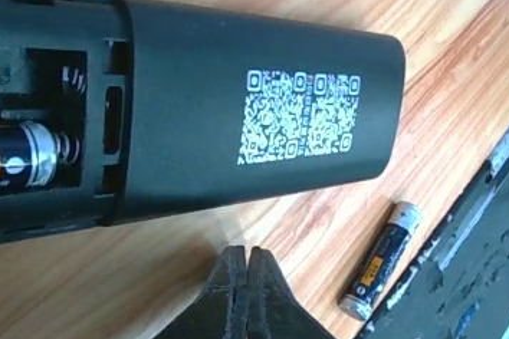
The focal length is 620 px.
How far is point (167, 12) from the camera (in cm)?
10.5
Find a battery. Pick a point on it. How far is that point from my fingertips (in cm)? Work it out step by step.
Where the fingertips would meet: pixel (245, 260), depth ≈ 14.9 cm
Battery: pixel (364, 289), depth ≈ 19.5 cm
Forward = object depth − fingertip depth = 19.5 − 14.9 = 4.6 cm
Right of the fingertips ≈ 3.7 cm
Down from the fingertips ≈ 1.5 cm
Total distance = √(forward² + right² + down²) = √(4.6² + 3.7² + 1.5²) = 6.1 cm
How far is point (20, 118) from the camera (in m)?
0.095
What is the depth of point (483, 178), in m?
0.270
